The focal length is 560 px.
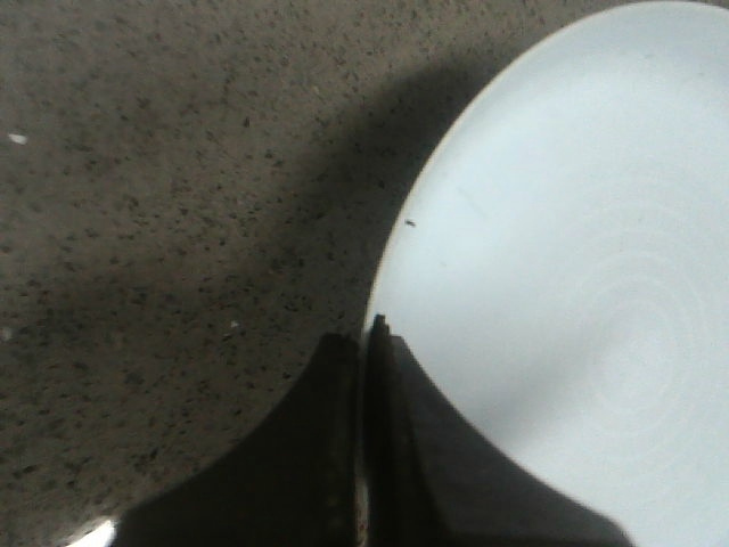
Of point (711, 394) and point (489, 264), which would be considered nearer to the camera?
point (489, 264)

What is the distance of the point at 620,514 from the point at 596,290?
2.89 inches

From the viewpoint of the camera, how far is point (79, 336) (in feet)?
0.553

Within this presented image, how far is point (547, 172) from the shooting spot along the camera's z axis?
0.167 m

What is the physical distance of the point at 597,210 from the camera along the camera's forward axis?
0.174 metres

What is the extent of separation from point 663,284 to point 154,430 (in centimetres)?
16.7

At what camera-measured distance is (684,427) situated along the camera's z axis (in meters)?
0.189

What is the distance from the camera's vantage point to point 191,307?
0.179m

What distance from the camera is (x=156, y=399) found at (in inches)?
6.77

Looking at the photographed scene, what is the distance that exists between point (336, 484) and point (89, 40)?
0.565 ft

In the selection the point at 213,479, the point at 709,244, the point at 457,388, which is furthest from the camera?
the point at 709,244

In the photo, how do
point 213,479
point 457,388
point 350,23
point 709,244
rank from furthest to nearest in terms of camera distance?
1. point 350,23
2. point 709,244
3. point 457,388
4. point 213,479

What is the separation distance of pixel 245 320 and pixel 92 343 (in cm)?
4.5

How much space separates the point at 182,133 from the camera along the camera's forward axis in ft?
0.608

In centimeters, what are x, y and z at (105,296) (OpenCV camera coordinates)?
(-8.0, 1.5, 17.2)

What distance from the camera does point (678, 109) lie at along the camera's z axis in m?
0.178

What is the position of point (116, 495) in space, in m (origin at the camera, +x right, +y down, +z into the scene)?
(-0.073, 0.073, 0.166)

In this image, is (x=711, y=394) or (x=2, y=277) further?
(x=711, y=394)

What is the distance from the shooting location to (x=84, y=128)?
177mm

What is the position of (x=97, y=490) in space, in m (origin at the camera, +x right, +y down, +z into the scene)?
(-0.078, 0.071, 0.164)

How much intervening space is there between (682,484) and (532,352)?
74mm

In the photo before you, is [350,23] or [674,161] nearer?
[674,161]

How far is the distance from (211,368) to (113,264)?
0.044 meters
